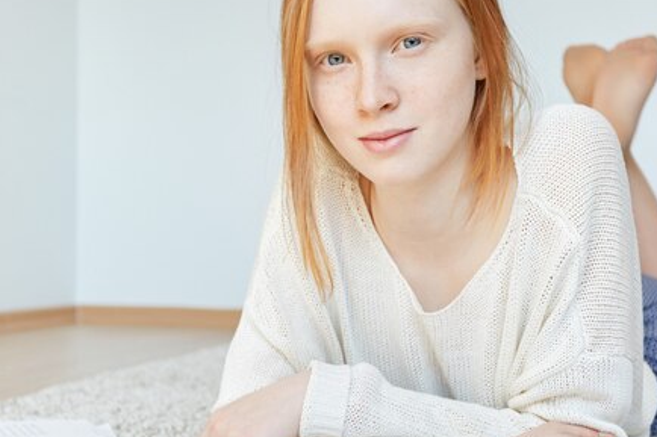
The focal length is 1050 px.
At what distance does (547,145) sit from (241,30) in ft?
7.94

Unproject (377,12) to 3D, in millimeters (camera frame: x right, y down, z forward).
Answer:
(46, -192, 984)

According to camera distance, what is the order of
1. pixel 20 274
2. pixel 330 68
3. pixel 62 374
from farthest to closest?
pixel 20 274 → pixel 62 374 → pixel 330 68

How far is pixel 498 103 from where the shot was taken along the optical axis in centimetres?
111

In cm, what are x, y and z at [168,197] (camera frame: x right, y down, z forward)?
(-54, -7, 352)

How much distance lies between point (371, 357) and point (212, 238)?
7.56 ft

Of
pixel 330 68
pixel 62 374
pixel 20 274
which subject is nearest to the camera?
pixel 330 68

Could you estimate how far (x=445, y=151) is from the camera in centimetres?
105

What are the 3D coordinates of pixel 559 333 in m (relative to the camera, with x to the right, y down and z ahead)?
(0.24, 0.12, 1.08)

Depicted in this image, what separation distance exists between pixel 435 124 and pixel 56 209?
266 cm

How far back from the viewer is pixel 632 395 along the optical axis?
3.64ft

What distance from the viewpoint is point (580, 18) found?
10.3ft

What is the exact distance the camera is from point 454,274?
1165 millimetres

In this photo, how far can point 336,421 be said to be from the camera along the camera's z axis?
1045 mm

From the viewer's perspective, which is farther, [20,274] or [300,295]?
[20,274]

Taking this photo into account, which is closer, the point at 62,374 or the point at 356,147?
the point at 356,147

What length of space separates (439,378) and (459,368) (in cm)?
5

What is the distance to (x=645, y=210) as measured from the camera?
6.03ft

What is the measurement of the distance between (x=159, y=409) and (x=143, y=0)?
2158mm

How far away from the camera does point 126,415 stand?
1.59m

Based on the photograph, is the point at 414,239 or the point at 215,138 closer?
the point at 414,239

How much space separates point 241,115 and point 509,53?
93.4 inches

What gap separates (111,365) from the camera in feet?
7.70
